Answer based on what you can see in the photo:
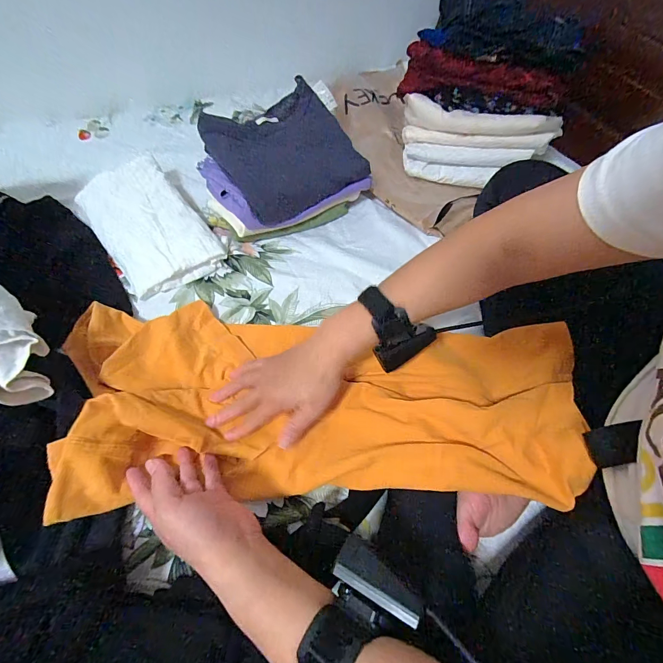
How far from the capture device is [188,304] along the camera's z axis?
49.1cm

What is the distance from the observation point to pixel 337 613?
0.239 meters

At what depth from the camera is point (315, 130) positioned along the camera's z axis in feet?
1.871

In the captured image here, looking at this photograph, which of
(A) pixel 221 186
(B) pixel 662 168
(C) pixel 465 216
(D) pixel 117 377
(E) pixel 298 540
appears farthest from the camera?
(C) pixel 465 216

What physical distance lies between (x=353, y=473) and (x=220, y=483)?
13.8 centimetres

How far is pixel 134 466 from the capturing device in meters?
0.356

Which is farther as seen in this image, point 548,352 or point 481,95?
point 481,95

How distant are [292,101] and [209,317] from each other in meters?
0.389

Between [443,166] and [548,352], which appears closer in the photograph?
[548,352]

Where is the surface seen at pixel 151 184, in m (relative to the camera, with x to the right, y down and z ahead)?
(-0.284, -0.232, 0.558)

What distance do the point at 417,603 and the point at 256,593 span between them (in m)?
0.114

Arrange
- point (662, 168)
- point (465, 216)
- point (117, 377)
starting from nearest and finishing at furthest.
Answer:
1. point (662, 168)
2. point (117, 377)
3. point (465, 216)

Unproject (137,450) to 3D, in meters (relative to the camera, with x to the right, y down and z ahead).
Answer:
(-0.201, 0.123, 0.364)

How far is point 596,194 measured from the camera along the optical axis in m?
0.230

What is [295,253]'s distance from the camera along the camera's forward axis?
22.16 inches

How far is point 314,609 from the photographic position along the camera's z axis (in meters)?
0.239

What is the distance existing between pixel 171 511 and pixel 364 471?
186mm

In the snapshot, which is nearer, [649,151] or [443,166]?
[649,151]

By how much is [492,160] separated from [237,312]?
518mm

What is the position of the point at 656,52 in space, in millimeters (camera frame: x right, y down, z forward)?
(453, -390, 488)

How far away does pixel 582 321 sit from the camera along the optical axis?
42.4cm

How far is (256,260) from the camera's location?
21.77 inches

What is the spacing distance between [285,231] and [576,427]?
1.557 feet
